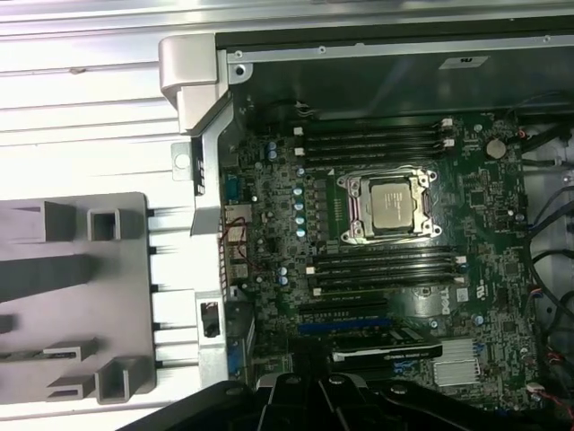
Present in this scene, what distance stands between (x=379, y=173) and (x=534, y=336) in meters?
0.228

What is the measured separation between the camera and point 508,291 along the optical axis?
1.175 feet

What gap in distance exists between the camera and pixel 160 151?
0.376 m

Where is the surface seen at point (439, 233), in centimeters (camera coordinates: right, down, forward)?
(15.6, 1.2, 35.9)

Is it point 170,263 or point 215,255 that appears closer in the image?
point 215,255

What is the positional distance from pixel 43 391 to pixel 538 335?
0.507 m

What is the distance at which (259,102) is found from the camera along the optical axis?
29.7 cm

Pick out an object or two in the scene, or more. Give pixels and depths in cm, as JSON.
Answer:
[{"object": "processor", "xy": [392, 203], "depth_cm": 35.3}, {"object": "side wall", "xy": [202, 171], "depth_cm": 22.3}]

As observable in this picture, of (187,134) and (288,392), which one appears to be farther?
(187,134)

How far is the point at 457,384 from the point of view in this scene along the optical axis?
353 mm

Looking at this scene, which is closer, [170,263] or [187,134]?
[187,134]

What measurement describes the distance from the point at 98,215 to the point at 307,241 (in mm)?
201

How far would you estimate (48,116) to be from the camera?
376mm

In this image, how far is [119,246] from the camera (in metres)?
0.366

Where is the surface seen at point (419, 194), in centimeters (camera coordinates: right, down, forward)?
(13.4, -2.6, 35.5)

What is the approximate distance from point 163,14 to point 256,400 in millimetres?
409

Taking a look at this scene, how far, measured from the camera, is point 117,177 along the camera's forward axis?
1.229 ft

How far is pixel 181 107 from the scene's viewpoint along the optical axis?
8.42 inches
